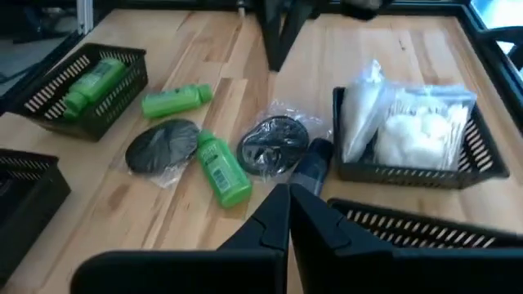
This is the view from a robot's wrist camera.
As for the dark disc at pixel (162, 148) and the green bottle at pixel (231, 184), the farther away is the dark disc.
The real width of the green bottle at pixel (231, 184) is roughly 4 centimetres.
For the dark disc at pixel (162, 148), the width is 10 centimetres.
